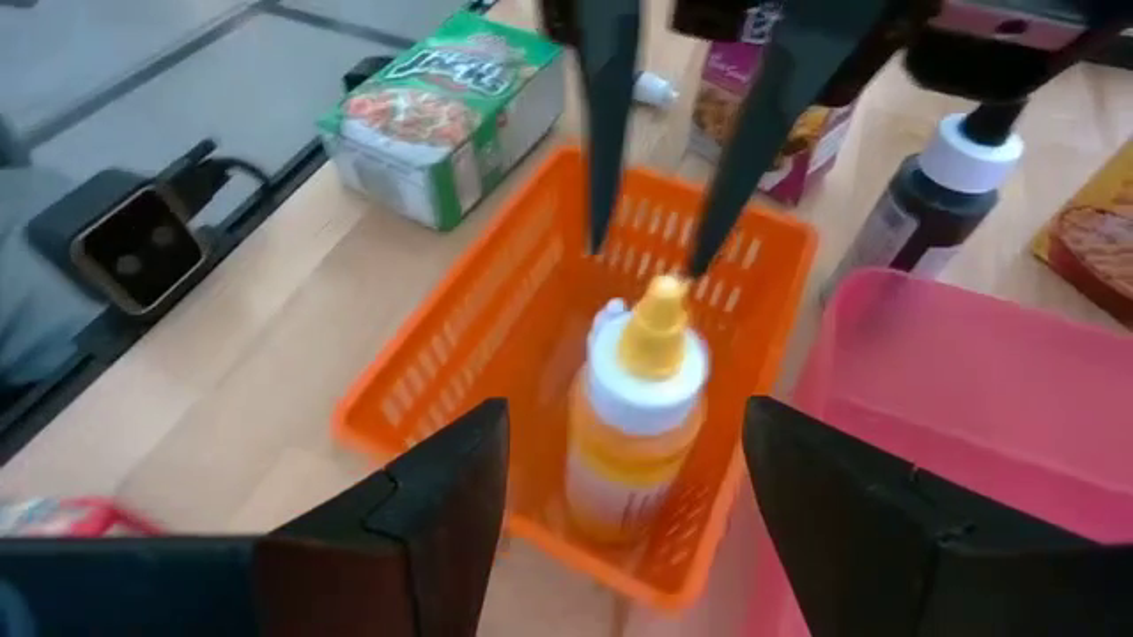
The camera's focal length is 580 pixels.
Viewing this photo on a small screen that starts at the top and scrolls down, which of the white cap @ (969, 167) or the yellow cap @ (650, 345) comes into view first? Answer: the white cap
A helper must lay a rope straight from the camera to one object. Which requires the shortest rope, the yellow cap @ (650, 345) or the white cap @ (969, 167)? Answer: the yellow cap
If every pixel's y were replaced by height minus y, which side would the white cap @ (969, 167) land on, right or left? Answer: right
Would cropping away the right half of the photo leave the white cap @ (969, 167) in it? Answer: no
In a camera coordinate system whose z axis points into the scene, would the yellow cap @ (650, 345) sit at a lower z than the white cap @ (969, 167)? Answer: yes
